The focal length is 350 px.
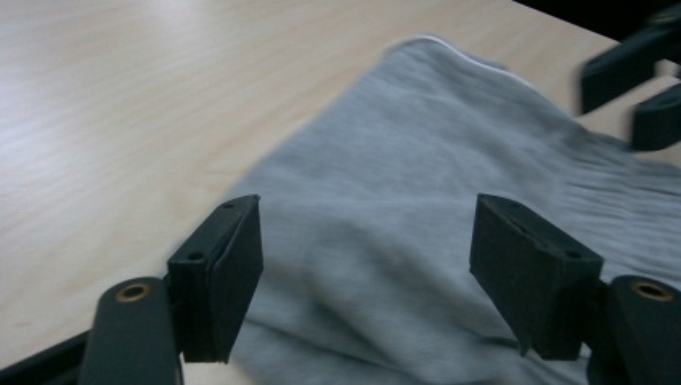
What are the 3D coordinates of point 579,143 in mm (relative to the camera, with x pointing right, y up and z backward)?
(177, 37, -257)

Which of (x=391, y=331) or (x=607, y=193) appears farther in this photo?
(x=607, y=193)

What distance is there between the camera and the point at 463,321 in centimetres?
16.1

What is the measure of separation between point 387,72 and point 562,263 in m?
0.26

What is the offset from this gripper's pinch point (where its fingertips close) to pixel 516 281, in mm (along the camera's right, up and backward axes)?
(28, -12, 39)

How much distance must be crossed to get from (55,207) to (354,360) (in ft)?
0.56

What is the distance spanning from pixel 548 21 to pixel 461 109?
25.8 cm

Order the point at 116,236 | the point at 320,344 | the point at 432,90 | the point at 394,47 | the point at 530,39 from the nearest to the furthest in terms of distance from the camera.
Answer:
1. the point at 320,344
2. the point at 116,236
3. the point at 432,90
4. the point at 394,47
5. the point at 530,39

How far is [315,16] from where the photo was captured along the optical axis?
13.71 inches

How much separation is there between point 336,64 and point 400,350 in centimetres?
23.3

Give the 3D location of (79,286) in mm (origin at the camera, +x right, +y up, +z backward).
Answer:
(-120, -43, -158)

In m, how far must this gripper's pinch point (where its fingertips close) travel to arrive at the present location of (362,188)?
0.10

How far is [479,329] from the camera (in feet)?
0.53

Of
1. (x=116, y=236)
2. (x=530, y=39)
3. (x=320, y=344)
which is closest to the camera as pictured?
(x=320, y=344)

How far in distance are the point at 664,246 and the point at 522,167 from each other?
3.55 inches

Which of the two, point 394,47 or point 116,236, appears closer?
point 116,236

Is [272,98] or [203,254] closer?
[203,254]

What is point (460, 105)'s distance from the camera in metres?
0.27

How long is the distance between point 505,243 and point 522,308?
0.047ft

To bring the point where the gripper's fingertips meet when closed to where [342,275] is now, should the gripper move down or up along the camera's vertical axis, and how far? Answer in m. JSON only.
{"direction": "down", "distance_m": 0.032}

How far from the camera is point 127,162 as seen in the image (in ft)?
0.67

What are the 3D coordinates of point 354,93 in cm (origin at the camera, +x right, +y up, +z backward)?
(1.0, 7.8, -27.3)

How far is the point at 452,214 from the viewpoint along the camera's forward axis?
198mm

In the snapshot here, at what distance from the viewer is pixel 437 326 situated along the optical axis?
160 mm

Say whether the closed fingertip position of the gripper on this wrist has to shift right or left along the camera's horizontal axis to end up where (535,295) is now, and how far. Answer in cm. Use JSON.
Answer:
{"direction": "right", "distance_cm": 2.9}

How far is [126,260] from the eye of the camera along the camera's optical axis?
0.553 feet

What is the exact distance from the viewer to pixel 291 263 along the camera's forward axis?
0.17m
